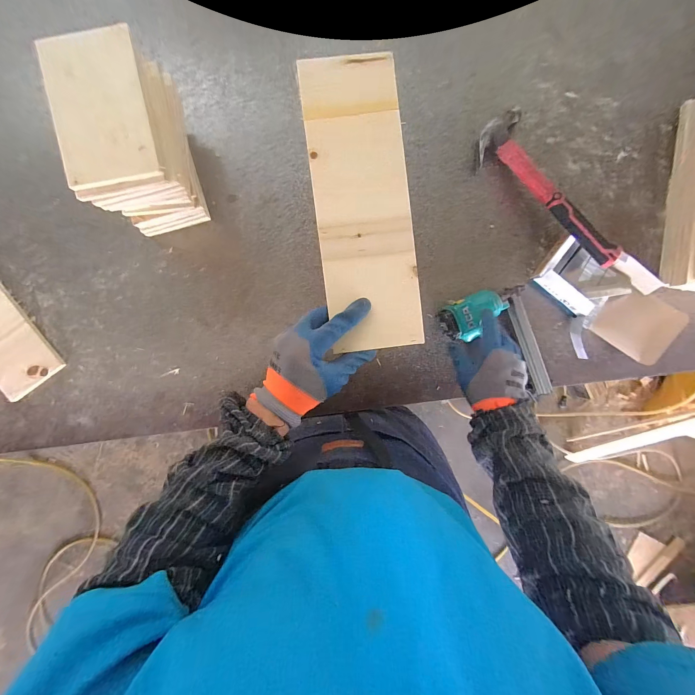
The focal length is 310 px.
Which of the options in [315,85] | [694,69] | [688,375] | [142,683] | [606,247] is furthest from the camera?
[688,375]

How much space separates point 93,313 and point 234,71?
0.51 metres

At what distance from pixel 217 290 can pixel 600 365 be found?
74.3 cm

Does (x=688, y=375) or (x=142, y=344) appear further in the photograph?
(x=688, y=375)

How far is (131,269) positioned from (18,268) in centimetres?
19.9

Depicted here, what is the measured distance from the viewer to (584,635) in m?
0.30

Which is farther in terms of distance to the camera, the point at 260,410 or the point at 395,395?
the point at 395,395

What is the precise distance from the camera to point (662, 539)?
1.44 m

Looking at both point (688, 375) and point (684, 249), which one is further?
point (688, 375)

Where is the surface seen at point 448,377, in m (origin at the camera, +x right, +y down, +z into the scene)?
(0.195, 0.057, 0.589)

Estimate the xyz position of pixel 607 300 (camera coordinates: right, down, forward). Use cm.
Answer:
(52.0, -9.4, 61.0)

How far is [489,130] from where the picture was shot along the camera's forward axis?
1.822 feet

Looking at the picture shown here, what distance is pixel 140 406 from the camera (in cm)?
57.1

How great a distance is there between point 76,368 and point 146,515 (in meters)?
0.41

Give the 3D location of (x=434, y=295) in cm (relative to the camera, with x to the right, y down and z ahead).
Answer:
(16.2, -9.8, 57.0)

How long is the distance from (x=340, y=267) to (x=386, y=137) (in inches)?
6.61

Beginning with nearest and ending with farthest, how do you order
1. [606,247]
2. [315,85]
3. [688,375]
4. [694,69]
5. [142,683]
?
[142,683]
[315,85]
[606,247]
[694,69]
[688,375]

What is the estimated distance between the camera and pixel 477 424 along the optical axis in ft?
1.41

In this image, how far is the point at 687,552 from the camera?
1.41 meters

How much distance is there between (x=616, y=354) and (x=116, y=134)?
87.9 centimetres

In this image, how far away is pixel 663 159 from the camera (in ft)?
1.97

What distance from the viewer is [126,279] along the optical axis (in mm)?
557

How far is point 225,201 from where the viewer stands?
56.1 centimetres
